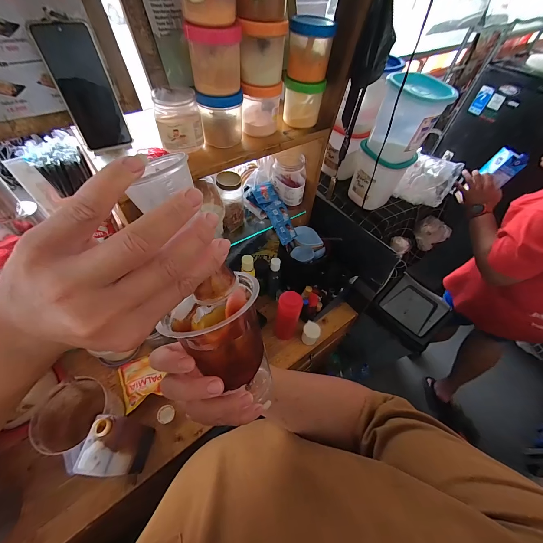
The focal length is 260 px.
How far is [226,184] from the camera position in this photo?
0.63 meters

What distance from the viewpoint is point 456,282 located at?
1.07 meters

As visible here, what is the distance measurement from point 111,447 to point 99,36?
2.289 ft

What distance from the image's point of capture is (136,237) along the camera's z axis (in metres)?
0.13

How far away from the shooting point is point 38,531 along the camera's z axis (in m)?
0.53

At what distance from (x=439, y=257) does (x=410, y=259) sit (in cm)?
76.2

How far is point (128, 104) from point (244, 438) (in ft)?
1.95

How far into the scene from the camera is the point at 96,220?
5.31 inches

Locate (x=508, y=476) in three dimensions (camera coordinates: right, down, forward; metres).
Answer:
(0.200, 0.174, 0.217)

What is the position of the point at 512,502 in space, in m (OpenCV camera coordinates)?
(0.182, 0.174, 0.193)

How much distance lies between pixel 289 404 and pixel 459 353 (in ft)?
4.58

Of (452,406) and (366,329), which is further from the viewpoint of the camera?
(452,406)

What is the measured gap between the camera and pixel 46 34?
13.66 inches

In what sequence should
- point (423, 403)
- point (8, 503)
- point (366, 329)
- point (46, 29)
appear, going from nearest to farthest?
point (46, 29) < point (8, 503) < point (366, 329) < point (423, 403)

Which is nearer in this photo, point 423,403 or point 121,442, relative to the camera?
point 121,442

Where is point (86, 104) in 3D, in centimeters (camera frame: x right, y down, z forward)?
(-29.0, -26.2, 40.2)

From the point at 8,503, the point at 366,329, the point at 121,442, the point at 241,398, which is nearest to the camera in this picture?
the point at 241,398

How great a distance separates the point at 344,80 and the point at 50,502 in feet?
3.63

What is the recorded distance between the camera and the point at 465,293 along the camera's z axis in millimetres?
1051

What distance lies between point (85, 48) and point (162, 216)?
431 mm

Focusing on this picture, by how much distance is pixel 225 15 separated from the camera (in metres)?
0.39

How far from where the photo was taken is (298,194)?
0.74m

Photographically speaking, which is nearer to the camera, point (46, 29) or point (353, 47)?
point (46, 29)
